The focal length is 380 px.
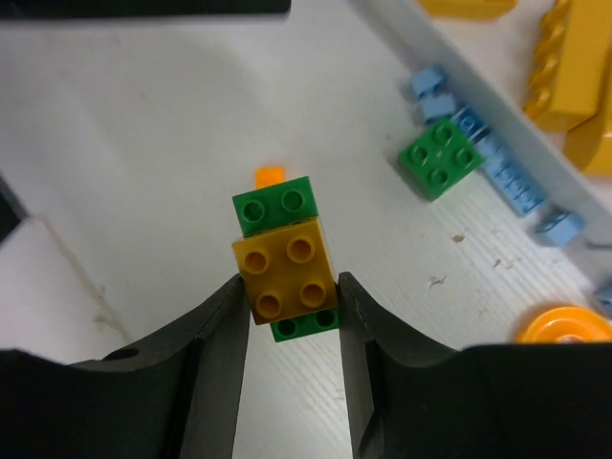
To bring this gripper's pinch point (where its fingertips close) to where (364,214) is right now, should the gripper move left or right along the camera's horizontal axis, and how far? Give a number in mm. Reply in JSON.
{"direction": "right", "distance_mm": 38}

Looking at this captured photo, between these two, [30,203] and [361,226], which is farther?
[30,203]

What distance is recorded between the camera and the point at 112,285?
249mm

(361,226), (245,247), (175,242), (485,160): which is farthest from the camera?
(175,242)

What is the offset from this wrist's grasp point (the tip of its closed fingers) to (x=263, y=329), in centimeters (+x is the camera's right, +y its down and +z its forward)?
(-2.2, 4.0, 8.2)

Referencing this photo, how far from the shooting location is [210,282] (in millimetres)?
237

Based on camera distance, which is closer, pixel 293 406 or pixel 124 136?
pixel 293 406

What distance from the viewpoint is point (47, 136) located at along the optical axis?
10.18 inches

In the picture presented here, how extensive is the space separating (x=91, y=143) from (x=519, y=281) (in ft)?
0.920

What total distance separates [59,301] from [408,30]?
0.278 metres

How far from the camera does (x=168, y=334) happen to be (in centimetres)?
8.8

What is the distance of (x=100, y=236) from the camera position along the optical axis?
251 mm

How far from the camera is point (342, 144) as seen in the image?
0.224m

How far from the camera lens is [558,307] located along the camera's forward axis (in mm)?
202

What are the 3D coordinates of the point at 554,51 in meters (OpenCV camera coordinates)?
(0.117, -0.086, 0.178)

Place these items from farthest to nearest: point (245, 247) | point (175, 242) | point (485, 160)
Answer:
point (175, 242), point (485, 160), point (245, 247)

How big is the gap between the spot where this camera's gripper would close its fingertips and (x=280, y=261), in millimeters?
23

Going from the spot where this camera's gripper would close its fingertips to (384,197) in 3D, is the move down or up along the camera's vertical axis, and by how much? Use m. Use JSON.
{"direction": "up", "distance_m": 0.039}

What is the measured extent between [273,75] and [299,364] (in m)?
0.177

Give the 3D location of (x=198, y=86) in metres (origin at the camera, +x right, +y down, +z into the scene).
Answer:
(-0.070, -0.093, 0.240)

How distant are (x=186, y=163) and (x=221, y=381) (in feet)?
0.582

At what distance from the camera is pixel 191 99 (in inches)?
9.48

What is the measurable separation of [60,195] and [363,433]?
262 mm

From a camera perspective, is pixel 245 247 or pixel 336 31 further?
pixel 336 31

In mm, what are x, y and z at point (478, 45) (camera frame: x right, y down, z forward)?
(95, -104, 208)

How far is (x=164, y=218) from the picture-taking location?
243 mm

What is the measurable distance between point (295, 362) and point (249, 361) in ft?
0.097
